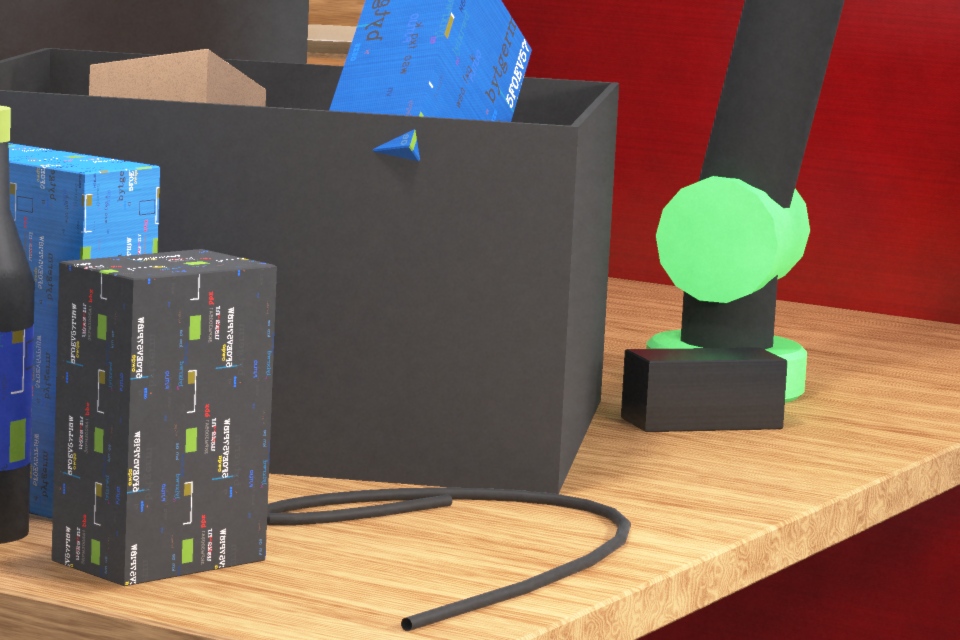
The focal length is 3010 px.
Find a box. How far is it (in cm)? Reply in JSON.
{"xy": [162, 414], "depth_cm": 153.4}
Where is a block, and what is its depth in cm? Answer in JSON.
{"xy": [703, 389], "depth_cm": 198.6}
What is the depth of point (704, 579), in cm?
165.8
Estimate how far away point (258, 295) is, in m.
1.567
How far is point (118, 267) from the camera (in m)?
1.540
